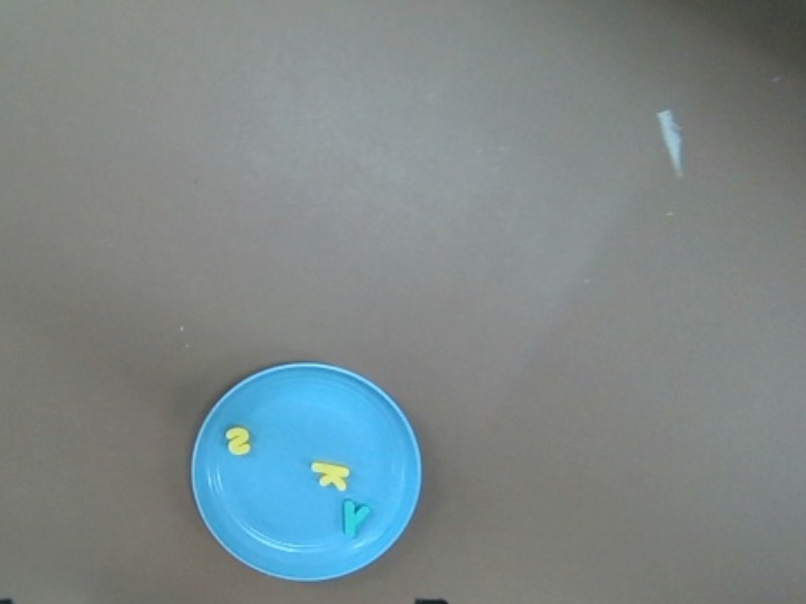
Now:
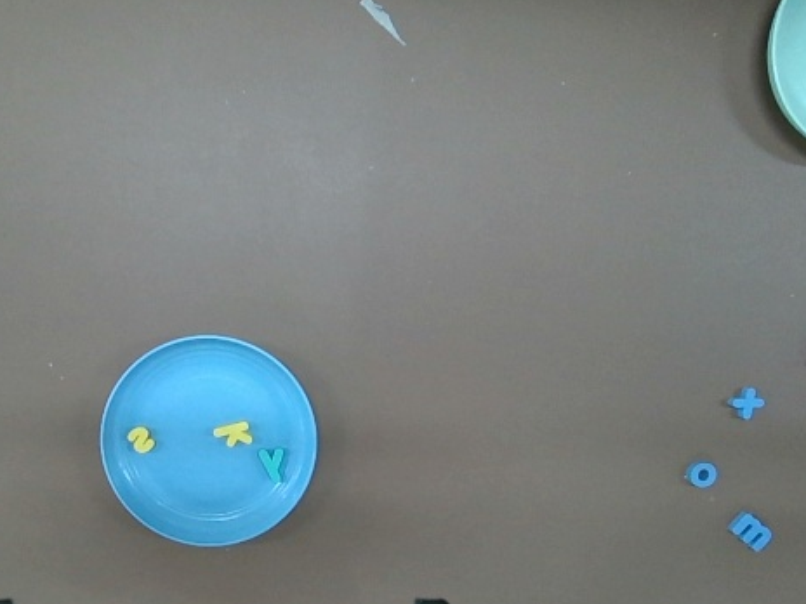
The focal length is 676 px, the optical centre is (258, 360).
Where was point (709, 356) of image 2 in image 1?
out of view
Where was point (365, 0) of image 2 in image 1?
[665, 114]
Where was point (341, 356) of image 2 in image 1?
[466, 446]
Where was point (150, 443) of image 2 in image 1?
[245, 448]
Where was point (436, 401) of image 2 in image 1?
[534, 527]
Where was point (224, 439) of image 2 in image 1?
[319, 476]
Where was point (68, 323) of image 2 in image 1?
[219, 297]
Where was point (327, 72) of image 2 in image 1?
[592, 167]
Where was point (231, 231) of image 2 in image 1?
[422, 280]
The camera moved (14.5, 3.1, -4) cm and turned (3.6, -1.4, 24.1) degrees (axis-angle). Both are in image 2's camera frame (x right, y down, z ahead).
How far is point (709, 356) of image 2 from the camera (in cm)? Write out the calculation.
Same point in image 1: out of view, so can't triangulate
Estimated depth: about 63.0 cm
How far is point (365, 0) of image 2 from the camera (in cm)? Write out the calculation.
Same point in image 1: (665, 114)
Lens distortion: small
Without the rotation = (665, 114) rotated by (-3.6, 1.4, -24.1) degrees = (550, 13)
Disparity in x = 550 - 365 = 185 px
Pixels from centre = 550 - 258 = 292 px
Depth = (focal length * move right - pixels from centre * move ahead) / disparity = (676 * 14.5 - 292 * (-4)) / 185 = (9802 - (-1168)) / 185 = 10970 / 185 = 59.3 cm
